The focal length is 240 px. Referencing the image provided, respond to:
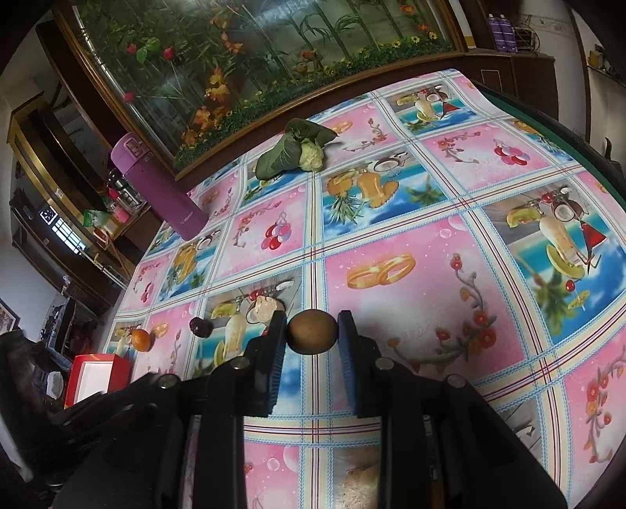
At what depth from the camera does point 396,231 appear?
0.629ft

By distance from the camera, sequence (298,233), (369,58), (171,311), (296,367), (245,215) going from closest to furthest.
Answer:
(296,367) → (298,233) → (171,311) → (245,215) → (369,58)

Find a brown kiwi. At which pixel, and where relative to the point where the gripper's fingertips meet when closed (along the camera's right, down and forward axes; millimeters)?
(313, 331), offset (0, -3, -20)

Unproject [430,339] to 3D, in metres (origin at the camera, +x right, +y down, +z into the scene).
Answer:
(0.072, 0.049, 0.127)

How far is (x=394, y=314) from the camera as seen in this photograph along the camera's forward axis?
0.15 metres

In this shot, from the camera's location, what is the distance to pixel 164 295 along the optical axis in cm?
32.2

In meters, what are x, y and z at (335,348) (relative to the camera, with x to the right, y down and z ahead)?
(0.017, 0.061, 0.154)

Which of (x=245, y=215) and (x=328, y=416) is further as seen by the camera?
(x=245, y=215)

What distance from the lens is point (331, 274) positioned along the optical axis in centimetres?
19.6

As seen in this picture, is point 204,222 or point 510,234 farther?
point 204,222

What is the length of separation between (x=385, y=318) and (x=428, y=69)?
1.21 meters

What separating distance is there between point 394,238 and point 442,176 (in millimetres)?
94

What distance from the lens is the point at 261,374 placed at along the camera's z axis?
7.0 cm

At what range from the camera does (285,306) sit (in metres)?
0.20

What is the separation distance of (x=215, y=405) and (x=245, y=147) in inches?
50.27

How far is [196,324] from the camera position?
21.5 centimetres

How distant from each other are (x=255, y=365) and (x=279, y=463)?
0.340 feet

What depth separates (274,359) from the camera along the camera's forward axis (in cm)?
7.9
